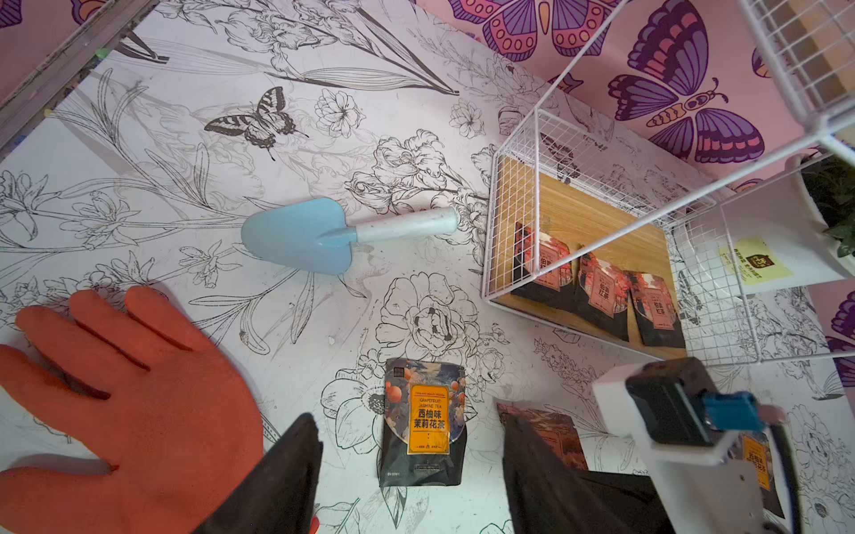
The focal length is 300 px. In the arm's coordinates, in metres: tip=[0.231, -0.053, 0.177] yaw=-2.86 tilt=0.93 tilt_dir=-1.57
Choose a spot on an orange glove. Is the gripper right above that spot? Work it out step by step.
Orange glove: at (130, 406)
Where the gripper would land: (339, 412)
Gap right in the picture ≈ -0.132 m
Gap up in the picture ≈ 0.005 m
Picture right, in the arm's axes = (cos(yaw), sin(yaw)) = (cos(-2.86), sin(-2.86)) = (-0.961, -0.278)
Picture up, in the arm's axes = (-sin(yaw), cos(yaw)) = (0.278, -0.961)
Move = gap right × picture right + gap up × picture up = -0.132 × (-0.961, -0.278) + 0.005 × (0.278, -0.961) = (0.128, 0.032) m
Target = tip + move = (0.231, -0.053) + (0.128, 0.032) = (0.359, -0.021) m
Distance to move = √(0.128² + 0.032²) = 0.132 m
Lined up (within 0.02 m)? 0.132 ≥ 0.02, so no
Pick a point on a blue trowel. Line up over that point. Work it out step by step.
Blue trowel: at (301, 233)
Where the gripper would land: (339, 412)
Gap right in the picture ≈ -0.048 m
Gap up in the picture ≈ 0.136 m
Picture right, in the arm's axes = (cos(yaw), sin(yaw)) = (cos(-2.86), sin(-2.86)) = (-0.961, -0.278)
Picture up, in the arm's axes = (-sin(yaw), cos(yaw)) = (0.278, -0.961)
Move = gap right × picture right + gap up × picture up = -0.048 × (-0.961, -0.278) + 0.136 × (0.278, -0.961) = (0.084, -0.117) m
Target = tip + move = (0.231, -0.053) + (0.084, -0.117) = (0.315, -0.170) m
Distance to move = √(0.084² + (-0.117)²) = 0.144 m
Lined up before the move (within 0.02 m)? 0.144 ≥ 0.02, so no
